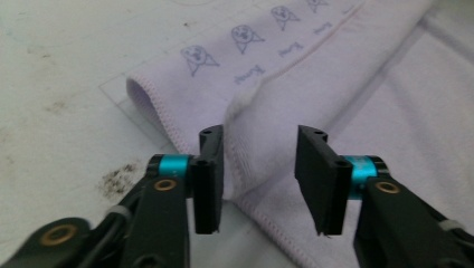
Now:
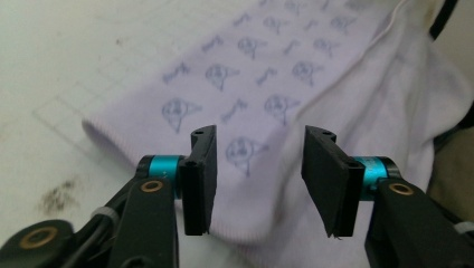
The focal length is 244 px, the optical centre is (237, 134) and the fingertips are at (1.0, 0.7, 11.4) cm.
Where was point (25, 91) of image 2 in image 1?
[93, 63]
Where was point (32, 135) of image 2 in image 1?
[97, 110]
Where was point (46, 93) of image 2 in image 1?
[112, 68]
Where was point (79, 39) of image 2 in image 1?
[148, 18]
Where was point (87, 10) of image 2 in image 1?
out of view
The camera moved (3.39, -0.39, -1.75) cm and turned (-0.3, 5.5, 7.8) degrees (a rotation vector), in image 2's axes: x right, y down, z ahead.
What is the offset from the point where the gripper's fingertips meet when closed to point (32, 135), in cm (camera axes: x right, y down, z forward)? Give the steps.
Match in image 1: (97, 110)
Lens distortion: small
Corrected for the turn = (97, 110) rotated by (0.3, -5.5, -7.8) degrees = (62, 129)
Shift in x = 62 - 32 = 30 px
Pixels from centre = 62 - 237 = -175 px
Depth = (focal length * move right - pixels from centre * move ahead) / shift = (244 * 3.39 - (-175) * (-1.75)) / 30 = (827.16 - 306.25) / 30 = 520.91 / 30 = 17.4 cm
Right of the camera: about -14.8 cm
Down from the camera: about 0.1 cm
From the fingertips = (right, down, depth) - fingertips = (-14.8, 0.1, 17.4) - (1.0, 0.7, 11.4) = (-15.8, -0.6, 6.0) cm
Would the fingertips close on that exact spot? no
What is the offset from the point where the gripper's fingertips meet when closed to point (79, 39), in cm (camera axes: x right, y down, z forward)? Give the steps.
Match in image 1: (148, 18)
Lens distortion: small
Corrected for the turn = (148, 18) rotated by (0.3, -5.5, -7.8) degrees = (104, 27)
Shift in x = 104 - 79 = 25 px
Pixels from centre = 104 - 237 = -133 px
Depth = (focal length * move right - pixels from centre * move ahead) / shift = (244 * 3.39 - (-133) * (-1.75)) / 25 = (827.16 - 232.75) / 25 = 594.41 / 25 = 23.8 cm
Right of the camera: about -15.6 cm
Down from the camera: about -9.4 cm
From the fingertips = (right, down, depth) - fingertips = (-15.6, -9.4, 23.8) - (1.0, 0.7, 11.4) = (-16.6, -10.1, 12.4) cm
Would the fingertips close on that exact spot? no
